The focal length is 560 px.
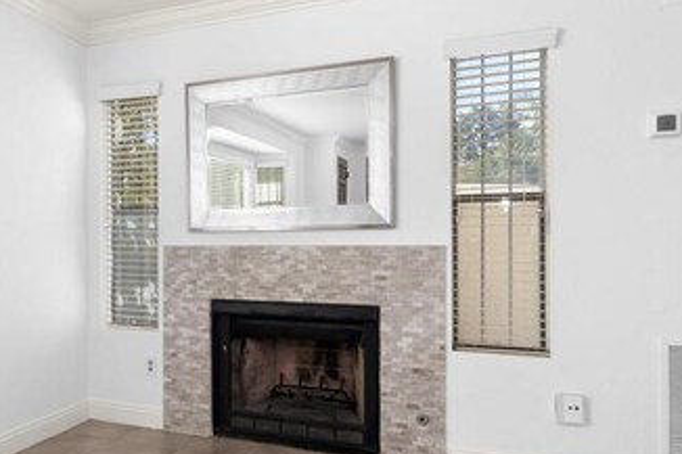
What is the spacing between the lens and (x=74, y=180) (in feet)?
11.8

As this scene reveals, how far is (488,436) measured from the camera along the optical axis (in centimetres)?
317

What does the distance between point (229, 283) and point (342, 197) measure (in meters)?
0.91

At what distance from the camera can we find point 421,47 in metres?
3.29

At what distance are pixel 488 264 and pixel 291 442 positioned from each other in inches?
61.7

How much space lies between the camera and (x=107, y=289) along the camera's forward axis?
147 inches

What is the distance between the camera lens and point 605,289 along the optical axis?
10.1 feet

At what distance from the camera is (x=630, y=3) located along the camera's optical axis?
10.2 feet

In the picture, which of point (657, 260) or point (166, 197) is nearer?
point (657, 260)

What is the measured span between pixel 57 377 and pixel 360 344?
1.98 meters

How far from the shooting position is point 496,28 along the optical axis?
127 inches

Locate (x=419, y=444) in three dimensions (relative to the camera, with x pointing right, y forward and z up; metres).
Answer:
(0.40, 3.23, -1.21)

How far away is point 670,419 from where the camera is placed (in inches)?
118

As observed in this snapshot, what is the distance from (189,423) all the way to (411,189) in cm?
205

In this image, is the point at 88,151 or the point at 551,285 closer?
the point at 551,285

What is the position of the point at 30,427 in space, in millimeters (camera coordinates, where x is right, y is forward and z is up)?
(-1909, 3097, -1241)

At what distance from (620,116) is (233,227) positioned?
2125mm

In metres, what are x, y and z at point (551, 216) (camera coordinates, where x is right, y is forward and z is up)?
(1.03, 3.14, 0.05)

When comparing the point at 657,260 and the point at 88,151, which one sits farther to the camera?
the point at 88,151

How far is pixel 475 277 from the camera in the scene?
10.6 ft

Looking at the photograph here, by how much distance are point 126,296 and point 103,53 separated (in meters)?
1.73
